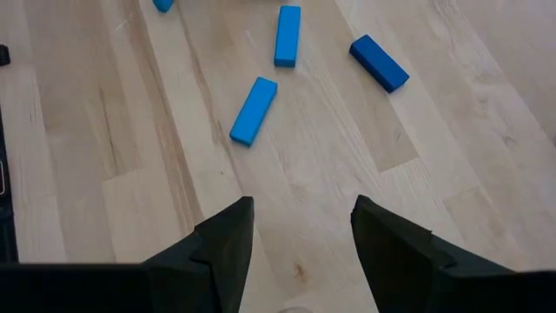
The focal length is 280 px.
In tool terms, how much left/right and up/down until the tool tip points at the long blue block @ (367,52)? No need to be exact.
Right: 9 centimetres, up: 6 centimetres

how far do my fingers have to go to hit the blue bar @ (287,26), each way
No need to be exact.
Left: 0 centimetres, up: 9 centimetres, forward: 27 centimetres

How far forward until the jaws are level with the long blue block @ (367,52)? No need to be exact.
25 centimetres

